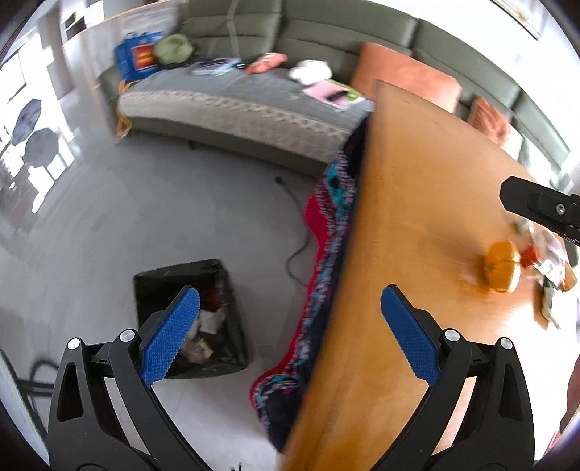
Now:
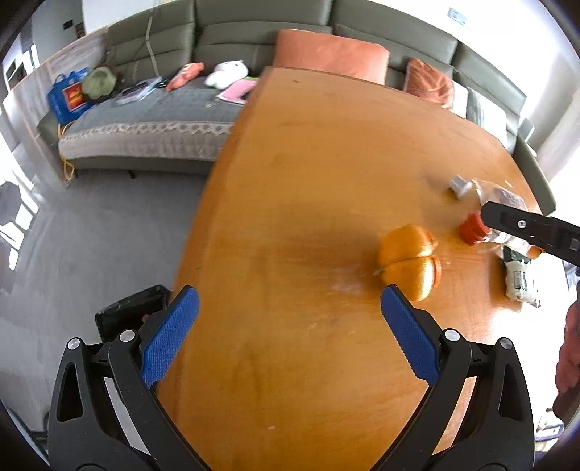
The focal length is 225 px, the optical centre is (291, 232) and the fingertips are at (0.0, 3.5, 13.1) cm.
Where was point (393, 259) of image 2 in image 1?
[499, 260]
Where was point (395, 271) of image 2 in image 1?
[500, 268]
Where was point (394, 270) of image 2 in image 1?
[499, 267]
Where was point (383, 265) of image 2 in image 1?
[490, 264]
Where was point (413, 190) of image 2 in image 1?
[495, 217]
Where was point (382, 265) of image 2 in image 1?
[488, 264]
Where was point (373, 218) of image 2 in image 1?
[476, 232]
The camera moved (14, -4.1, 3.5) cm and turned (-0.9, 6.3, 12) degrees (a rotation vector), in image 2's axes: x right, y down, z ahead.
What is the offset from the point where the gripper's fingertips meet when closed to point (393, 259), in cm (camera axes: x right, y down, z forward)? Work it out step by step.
Same point in image 1: (499, 260)
Lens distortion: too large to triangulate
Depth by eye ~ 16.3 cm
Right of the camera ~ 8.1 cm
Down from the camera ~ 2.1 cm
Offset = (right, down, depth) - fingertips = (8.1, 2.1, 16.3) - (0.0, 3.5, 13.1) = (8.1, -1.4, 3.2) cm
If I closed now, would that point be between the fingertips? no
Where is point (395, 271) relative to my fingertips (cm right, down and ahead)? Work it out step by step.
Same point in image 1: (500, 268)
Lens distortion: too large to triangulate
Depth by eye ~ 15.9 cm
Right of the camera ~ 8.1 cm
Down from the camera ~ 3.1 cm
Offset = (right, down, depth) - fingertips = (8.1, 3.1, 15.9) - (0.0, 3.5, 13.1) = (8.1, -0.4, 2.8) cm
If I closed now, would that point be between the fingertips? no
